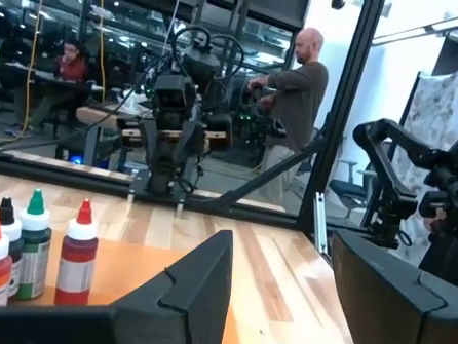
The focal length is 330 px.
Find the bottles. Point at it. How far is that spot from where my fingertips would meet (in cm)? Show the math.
Where the fingertips would meet: at (285, 246), depth ≈ 11.0 cm
Bottles: at (78, 256), depth ≈ 34.1 cm
Forward = object depth - fingertip depth = 34.1 - 11.0 = 23.1 cm
Right of the fingertips ≈ -19.2 cm
Down from the fingertips ≈ 5.1 cm
Straight-line distance = sqrt(forward^2 + right^2 + down^2) = sqrt(23.1^2 + (-19.2)^2 + 5.1^2) = 30.5 cm
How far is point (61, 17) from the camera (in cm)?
353.3
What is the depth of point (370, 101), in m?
3.833
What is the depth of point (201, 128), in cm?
52.7
